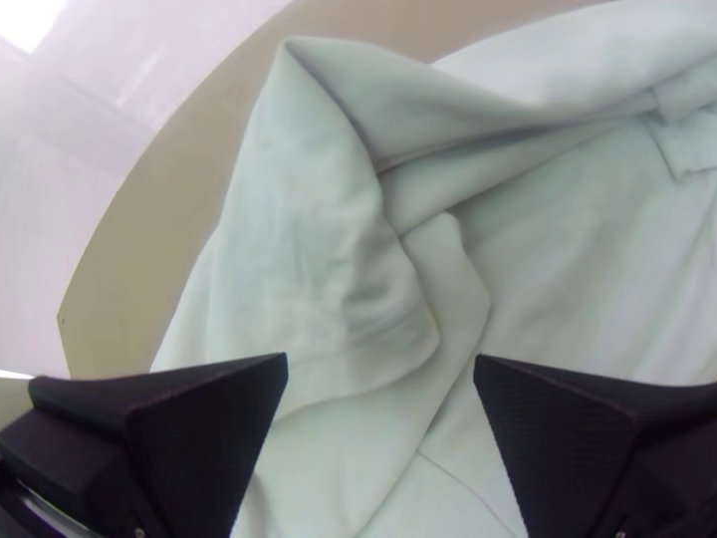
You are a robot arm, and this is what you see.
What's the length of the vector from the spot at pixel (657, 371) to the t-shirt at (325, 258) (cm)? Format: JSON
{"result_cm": 17.8}
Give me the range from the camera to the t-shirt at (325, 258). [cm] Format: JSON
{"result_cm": 13.6}
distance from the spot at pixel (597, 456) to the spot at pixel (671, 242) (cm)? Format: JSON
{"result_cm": 16.3}
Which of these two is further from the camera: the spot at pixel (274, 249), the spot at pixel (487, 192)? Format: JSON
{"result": "spot at pixel (487, 192)"}
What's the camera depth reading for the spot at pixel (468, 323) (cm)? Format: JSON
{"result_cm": 16.1}
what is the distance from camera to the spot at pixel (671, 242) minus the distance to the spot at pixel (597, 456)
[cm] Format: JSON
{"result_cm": 8.5}
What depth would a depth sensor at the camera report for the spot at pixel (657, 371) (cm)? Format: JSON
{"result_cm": 12.2}
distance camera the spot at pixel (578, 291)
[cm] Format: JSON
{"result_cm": 14.9}
